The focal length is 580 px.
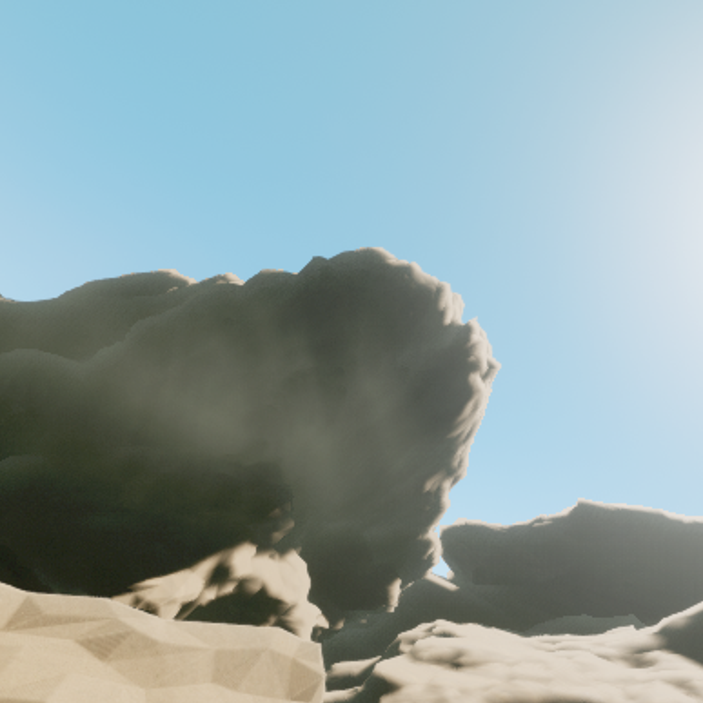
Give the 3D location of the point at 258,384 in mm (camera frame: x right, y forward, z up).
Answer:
(-4516, 28164, -1692)

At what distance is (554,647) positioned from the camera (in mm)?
29926

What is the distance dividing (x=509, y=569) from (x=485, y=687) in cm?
3539

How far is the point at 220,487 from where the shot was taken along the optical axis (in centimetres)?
2273

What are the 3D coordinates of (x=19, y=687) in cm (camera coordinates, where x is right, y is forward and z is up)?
(-158, 259, -160)

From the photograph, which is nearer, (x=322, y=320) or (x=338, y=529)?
(x=322, y=320)

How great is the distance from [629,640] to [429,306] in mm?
21001

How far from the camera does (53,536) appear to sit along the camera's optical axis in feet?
62.9

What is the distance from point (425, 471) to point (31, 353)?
23713 mm

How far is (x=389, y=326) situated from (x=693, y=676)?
2129cm

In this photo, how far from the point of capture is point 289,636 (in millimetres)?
4074

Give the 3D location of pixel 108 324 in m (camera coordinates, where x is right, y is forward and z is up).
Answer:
(-16.70, 40.09, 1.70)

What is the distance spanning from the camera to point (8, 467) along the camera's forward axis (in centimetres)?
2209

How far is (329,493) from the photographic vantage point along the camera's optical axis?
32759 mm

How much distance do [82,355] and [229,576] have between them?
19.9 meters

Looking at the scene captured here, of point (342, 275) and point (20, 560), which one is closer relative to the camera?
point (20, 560)

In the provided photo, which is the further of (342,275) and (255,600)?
(342,275)

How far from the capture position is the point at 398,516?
123 feet

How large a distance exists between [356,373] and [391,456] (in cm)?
620

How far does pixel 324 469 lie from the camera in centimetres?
3029

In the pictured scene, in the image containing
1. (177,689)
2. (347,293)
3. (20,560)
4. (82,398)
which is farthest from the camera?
(347,293)

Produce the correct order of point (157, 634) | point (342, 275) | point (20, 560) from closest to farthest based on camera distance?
point (157, 634) → point (20, 560) → point (342, 275)

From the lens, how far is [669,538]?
49.3 metres
